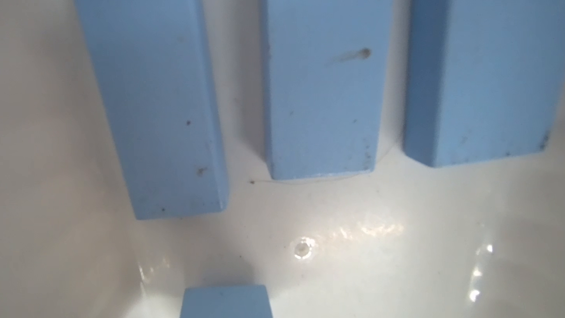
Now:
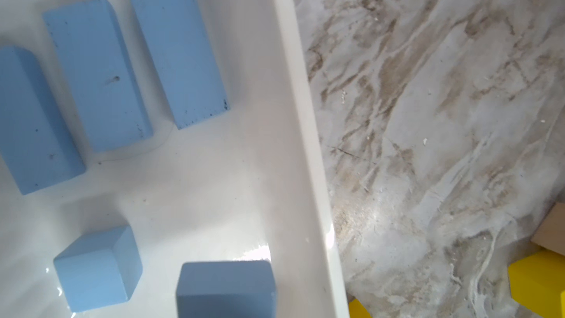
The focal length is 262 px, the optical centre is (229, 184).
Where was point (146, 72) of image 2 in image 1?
[384, 47]
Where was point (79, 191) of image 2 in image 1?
[210, 217]
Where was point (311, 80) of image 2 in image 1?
out of view
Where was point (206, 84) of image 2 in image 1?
[529, 97]
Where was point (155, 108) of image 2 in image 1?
[375, 114]
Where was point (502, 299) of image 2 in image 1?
out of view
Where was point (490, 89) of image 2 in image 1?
out of view
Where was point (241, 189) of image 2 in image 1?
[456, 263]
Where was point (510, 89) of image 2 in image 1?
out of view
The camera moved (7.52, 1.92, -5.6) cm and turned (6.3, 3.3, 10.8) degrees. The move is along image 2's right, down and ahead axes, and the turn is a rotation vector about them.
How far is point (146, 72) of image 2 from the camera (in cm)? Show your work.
Match in image 1: (384, 47)
Lens distortion: small, but non-square pixels can throw off triangulation
Estimated depth ~ 13.6 cm
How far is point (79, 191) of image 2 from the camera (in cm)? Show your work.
Match in image 1: (210, 217)
Lens distortion: small
Corrected for the turn = (210, 217) rotated by (-6.3, -3.3, -10.8) degrees = (204, 251)
Shift in x = 204 - 79 = 125 px
Pixels from centre = 204 - 229 = -25 px
Depth = (focal length * move right - pixels from centre * move ahead) / shift = (262 * 7.52 - (-25) * (-5.6)) / 125 = (1970.24 - 140) / 125 = 1830.24 / 125 = 14.6 cm
